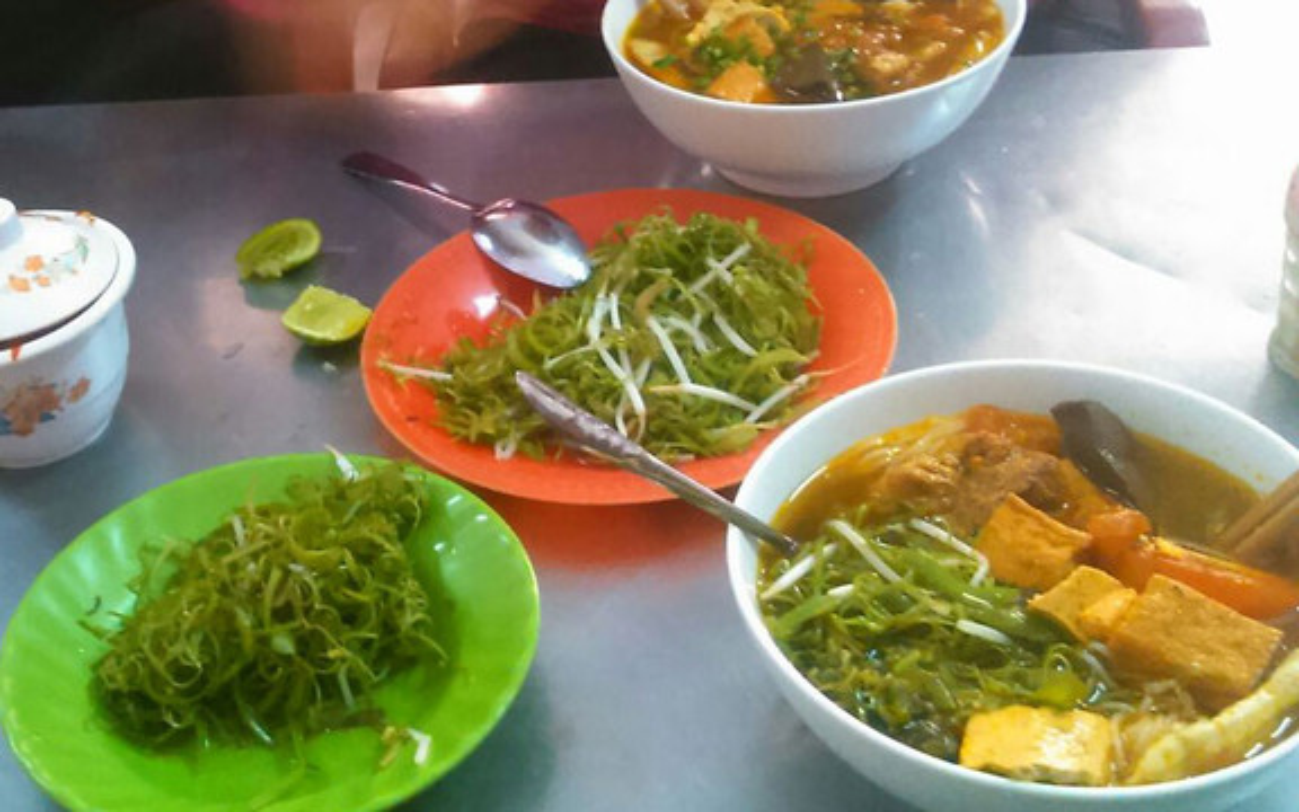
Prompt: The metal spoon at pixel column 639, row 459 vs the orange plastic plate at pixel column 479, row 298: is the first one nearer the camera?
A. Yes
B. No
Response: A. Yes

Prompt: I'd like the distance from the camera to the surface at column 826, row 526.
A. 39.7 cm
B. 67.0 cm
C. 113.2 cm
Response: B. 67.0 cm

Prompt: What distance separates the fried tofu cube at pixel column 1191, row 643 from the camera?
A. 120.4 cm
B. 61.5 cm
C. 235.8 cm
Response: B. 61.5 cm

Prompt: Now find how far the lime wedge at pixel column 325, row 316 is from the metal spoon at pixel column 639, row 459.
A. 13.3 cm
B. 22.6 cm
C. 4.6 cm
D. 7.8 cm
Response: B. 22.6 cm

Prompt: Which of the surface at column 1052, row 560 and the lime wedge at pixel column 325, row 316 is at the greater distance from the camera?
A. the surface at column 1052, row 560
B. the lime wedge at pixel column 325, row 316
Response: B. the lime wedge at pixel column 325, row 316

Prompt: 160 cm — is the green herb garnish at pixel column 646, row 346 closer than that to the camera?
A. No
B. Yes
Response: B. Yes

